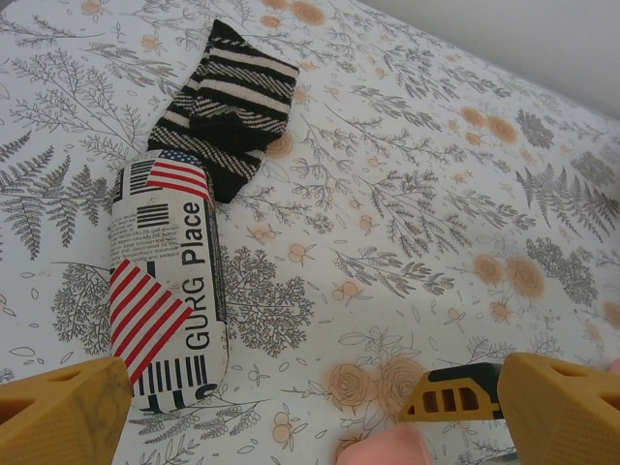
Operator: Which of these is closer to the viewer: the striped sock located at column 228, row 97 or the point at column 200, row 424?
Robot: The point at column 200, row 424
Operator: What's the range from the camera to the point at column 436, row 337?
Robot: About 288 mm
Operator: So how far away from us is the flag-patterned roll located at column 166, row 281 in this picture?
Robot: About 212 mm
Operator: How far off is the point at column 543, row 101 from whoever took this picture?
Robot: About 517 mm
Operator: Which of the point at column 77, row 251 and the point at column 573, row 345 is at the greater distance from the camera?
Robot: The point at column 573, row 345
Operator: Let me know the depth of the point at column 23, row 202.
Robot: About 236 mm
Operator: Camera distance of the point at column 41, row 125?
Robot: About 264 mm
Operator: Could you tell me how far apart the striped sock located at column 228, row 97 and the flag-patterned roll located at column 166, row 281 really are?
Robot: About 174 mm
